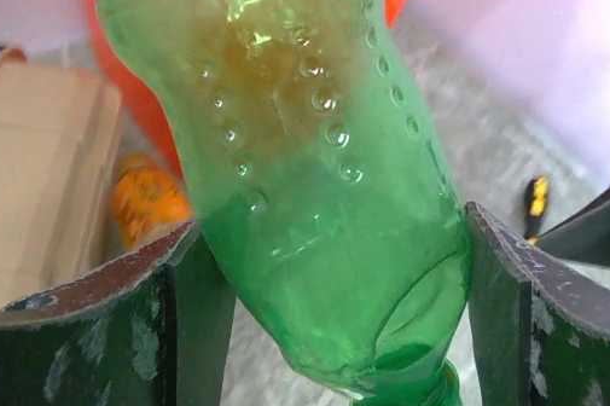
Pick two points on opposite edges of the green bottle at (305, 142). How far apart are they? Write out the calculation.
Real size ≈ 5.2 cm
Edge pixels: (186, 179), (425, 107)
Size in pixels = sqrt((425 - 186)^2 + (179 - 107)^2) = 250 px
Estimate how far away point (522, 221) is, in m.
0.668
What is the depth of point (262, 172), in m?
0.102
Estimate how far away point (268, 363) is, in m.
0.471
